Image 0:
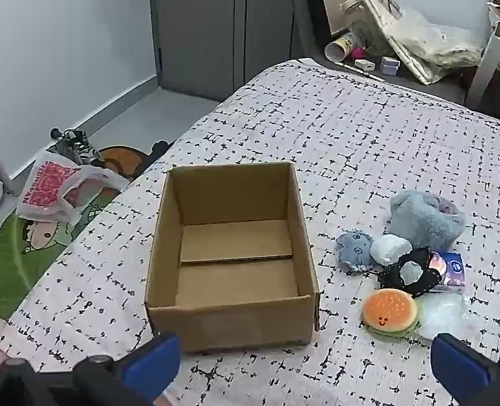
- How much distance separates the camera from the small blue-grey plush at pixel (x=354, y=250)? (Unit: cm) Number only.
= 44.5
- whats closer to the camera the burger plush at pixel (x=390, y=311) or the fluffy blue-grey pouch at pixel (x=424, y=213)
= burger plush
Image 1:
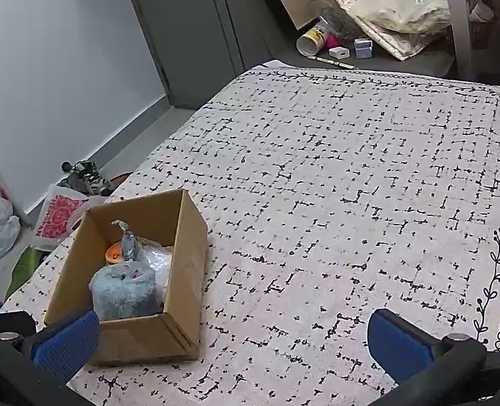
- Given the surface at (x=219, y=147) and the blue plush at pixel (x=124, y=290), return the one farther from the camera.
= surface at (x=219, y=147)
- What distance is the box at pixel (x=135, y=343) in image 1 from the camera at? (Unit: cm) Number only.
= 40.8
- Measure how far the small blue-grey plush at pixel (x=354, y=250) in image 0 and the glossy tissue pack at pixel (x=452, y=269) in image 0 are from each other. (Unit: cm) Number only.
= 11.9
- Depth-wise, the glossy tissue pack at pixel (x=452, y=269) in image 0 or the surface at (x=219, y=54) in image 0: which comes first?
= glossy tissue pack at pixel (x=452, y=269) in image 0
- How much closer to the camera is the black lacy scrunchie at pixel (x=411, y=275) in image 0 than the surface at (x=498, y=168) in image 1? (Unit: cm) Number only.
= 13.9
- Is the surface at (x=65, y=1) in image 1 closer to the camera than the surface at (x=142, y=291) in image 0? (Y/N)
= N
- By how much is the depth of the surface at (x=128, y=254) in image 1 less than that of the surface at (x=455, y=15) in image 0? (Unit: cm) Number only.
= 51.8
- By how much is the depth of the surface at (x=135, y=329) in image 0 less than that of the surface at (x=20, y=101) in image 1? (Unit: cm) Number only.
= 96.9
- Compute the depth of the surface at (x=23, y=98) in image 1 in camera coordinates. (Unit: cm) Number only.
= 138.2
